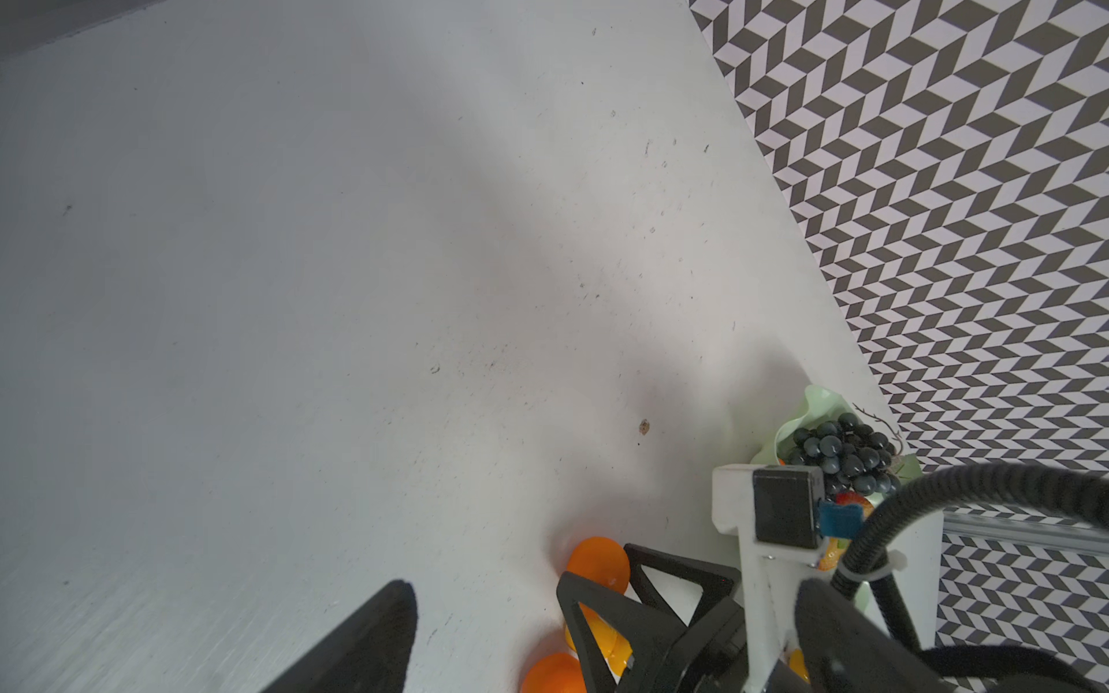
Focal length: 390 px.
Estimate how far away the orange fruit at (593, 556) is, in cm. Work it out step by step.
Actual size ≈ 3.9 cm
Opposite edges: (574, 548), (629, 572)
Size in pixels = √((629 - 574)² + (572 - 548)²) = 60 px
Distance = focal length · actual size / size in pixels = 390 · 3.9 / 60 = 25.4 cm
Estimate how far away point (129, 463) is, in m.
0.151
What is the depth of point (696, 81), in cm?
40.7
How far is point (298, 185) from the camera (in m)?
0.193
